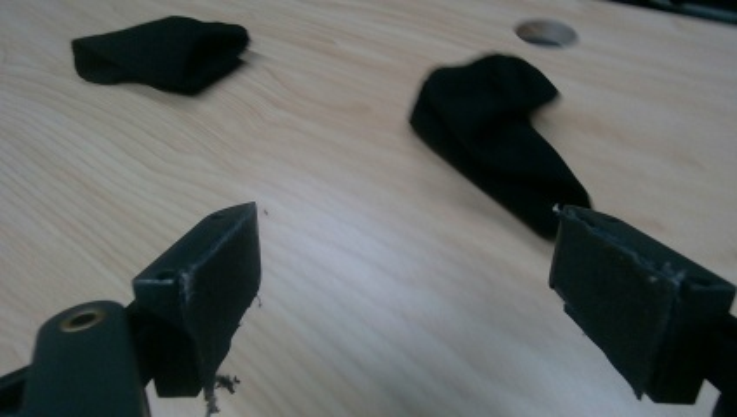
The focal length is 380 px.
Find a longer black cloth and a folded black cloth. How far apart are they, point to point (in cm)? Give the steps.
Longer black cloth: pixel (499, 131), depth ≈ 19.0 cm
Folded black cloth: pixel (160, 52), depth ≈ 26.8 cm
Gap across the image ≈ 22.6 cm
Depth gap = 26.8 - 19.0 = 7.8 cm
Total distance = √(gap across the image² + depth gap²) = √(22.6² + 7.8²) = 23.9 cm
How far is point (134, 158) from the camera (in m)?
0.230
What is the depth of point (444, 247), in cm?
18.2
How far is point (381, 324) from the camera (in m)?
0.160
